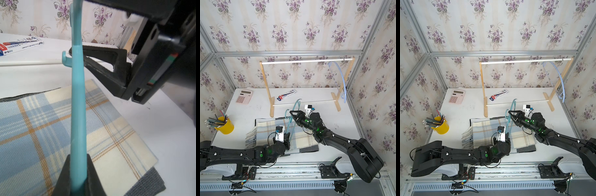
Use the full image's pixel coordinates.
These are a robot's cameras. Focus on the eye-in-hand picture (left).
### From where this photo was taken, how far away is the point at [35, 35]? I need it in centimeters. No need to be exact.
50 centimeters

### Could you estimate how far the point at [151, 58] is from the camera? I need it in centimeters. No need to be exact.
9 centimeters

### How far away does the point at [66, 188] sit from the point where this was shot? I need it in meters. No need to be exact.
0.06 meters

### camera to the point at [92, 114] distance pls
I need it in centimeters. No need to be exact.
28 centimeters

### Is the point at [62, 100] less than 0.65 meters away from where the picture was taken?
Yes

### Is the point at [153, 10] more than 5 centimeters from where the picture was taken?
Yes

